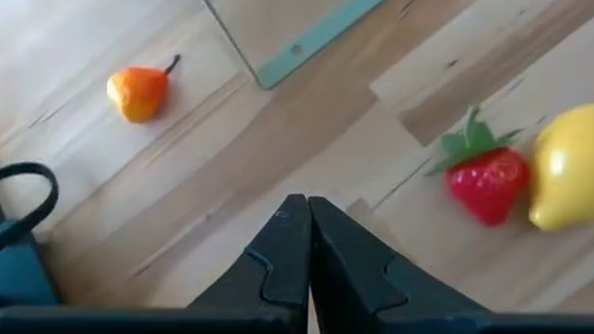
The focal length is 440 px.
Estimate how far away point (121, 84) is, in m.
0.25
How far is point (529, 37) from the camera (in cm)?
22.0
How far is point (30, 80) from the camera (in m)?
0.30
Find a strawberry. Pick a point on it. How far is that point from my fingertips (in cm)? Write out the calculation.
Where the fingertips would meet: at (302, 219), depth ~ 11.0 cm
Strawberry: at (483, 167), depth ~ 18.4 cm
Forward = object depth - fingertip depth = 18.4 - 11.0 = 7.4 cm
Right of the fingertips ~ 8.3 cm
Down from the fingertips ~ -0.9 cm
Distance = sqrt(forward**2 + right**2 + down**2) = sqrt(7.4**2 + 8.3**2 + (-0.9)**2) = 11.2 cm
